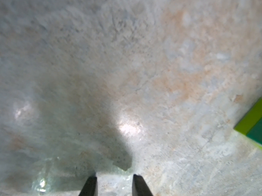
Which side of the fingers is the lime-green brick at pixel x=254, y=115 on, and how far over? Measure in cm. The sideways correction needed to align the end effector with the lime-green brick at pixel x=254, y=115 is 11.6 centimetres to the right.
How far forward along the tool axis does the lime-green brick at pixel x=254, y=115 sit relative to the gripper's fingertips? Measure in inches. The gripper's remaining advance to be level with the lime-green brick at pixel x=254, y=115 is 1.2 inches.
